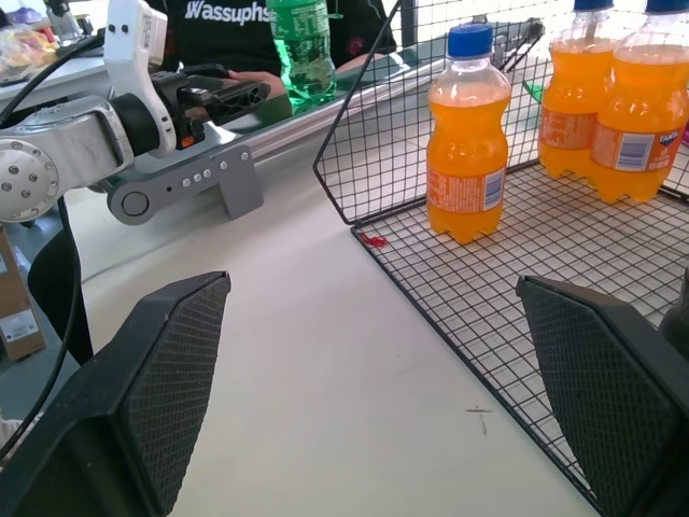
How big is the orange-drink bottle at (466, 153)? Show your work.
Real size ≈ 15.8 cm
Edges: (462, 242), (473, 24)
Size in pixels = √((473 - 462)² + (242 - 24)²) = 218 px
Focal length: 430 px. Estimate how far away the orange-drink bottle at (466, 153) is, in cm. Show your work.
Distance from the camera = focal length × real size / size in pixels = 430 × 15.8 / 218 = 31.2 cm
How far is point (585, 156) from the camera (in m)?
0.387
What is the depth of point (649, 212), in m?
0.348
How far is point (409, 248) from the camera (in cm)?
35.7
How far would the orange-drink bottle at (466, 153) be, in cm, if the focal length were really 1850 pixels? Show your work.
Distance from the camera = focal length × real size / size in pixels = 1850 × 15.8 / 218 = 134.1 cm
